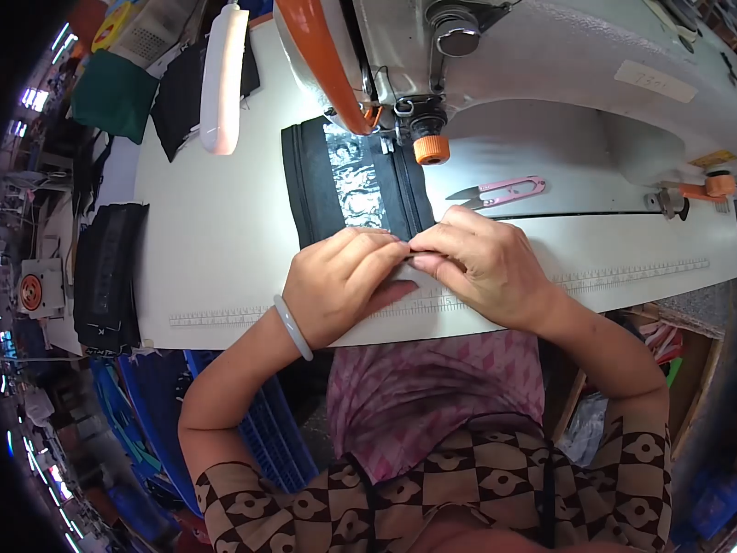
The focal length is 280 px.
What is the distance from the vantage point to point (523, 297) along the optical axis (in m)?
0.19

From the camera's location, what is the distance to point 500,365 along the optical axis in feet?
1.36

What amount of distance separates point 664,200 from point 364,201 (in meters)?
0.39

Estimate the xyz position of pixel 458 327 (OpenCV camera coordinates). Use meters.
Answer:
(0.088, 0.051, 0.267)

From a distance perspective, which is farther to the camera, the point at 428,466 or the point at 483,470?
the point at 428,466

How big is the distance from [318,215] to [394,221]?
0.08 meters

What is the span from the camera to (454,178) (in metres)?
0.26

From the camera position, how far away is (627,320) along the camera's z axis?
1.541 feet

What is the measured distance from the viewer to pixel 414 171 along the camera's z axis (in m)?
0.27

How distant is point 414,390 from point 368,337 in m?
0.18

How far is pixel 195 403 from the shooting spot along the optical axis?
25.2 centimetres

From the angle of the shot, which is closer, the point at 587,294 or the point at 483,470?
the point at 483,470

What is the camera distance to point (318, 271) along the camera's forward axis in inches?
8.50

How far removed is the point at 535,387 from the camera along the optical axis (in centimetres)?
43.1

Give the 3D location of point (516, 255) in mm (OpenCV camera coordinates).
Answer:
(108, -16, 187)

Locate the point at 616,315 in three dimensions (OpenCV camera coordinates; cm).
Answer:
(62.1, 10.1, 50.7)

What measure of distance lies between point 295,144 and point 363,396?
1.236 feet

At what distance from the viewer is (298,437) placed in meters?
0.75

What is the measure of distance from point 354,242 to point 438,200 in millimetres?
105

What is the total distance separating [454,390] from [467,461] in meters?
0.16
